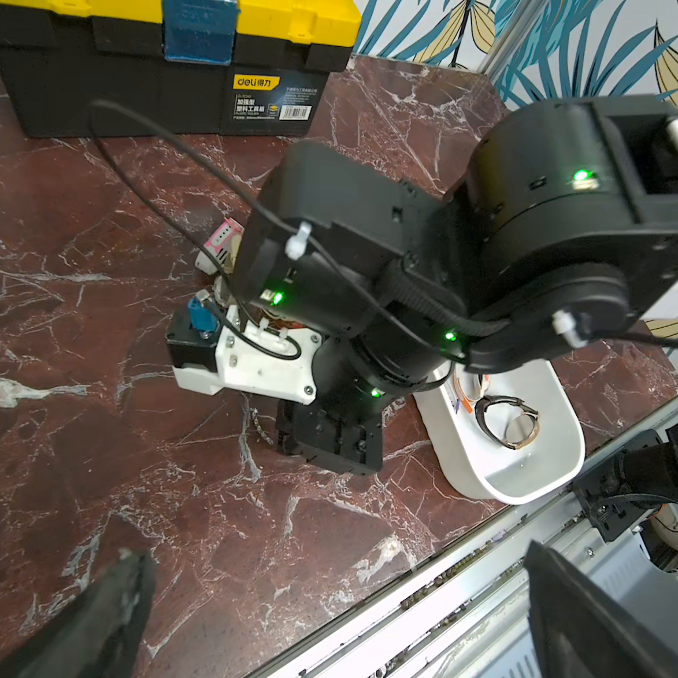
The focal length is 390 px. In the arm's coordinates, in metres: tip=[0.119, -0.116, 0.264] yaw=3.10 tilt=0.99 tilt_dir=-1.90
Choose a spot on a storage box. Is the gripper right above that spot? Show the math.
Storage box: at (75, 51)
Where the gripper would land: (213, 555)
Gap right in the picture ~ -0.178 m
Gap up in the picture ~ 0.370 m
Picture right, in the arm's axes = (cos(yaw), sin(yaw)) = (cos(3.10), sin(3.10)) = (-0.999, 0.042)
Picture up, in the arm's axes = (-sin(yaw), cos(yaw)) = (-0.042, -0.999)
Move = gap right * picture right + gap up * picture up = -0.178 * (-0.999, 0.042) + 0.370 * (-0.042, -0.999) = (0.162, -0.377) m
Goal = tip + move = (0.119, -0.116) + (0.162, -0.377) = (0.281, -0.493) m
Distance to move = sqrt(0.162**2 + (-0.377)**2) = 0.410 m
Lined up (within 0.02 m)? 0.410 >= 0.02, so no
